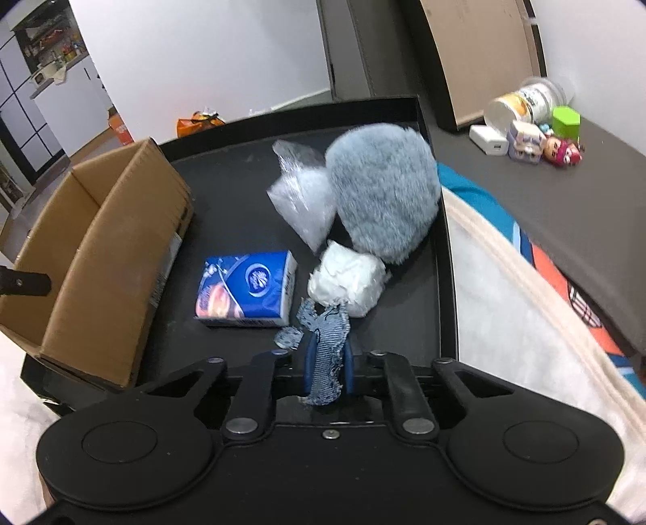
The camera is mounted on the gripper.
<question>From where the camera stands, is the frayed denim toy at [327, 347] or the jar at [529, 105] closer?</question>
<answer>The frayed denim toy is closer.</answer>
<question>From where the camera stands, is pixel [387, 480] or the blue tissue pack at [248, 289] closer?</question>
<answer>Pixel [387, 480] is closer.</answer>
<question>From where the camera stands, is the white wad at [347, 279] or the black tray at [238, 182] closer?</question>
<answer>The white wad is closer.</answer>
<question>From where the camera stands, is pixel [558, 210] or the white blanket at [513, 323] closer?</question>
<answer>The white blanket at [513, 323] is closer.</answer>
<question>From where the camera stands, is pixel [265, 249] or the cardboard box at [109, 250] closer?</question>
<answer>The cardboard box at [109, 250] is closer.</answer>
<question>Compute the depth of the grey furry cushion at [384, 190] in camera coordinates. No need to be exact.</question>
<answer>Close to 17 centimeters.</answer>
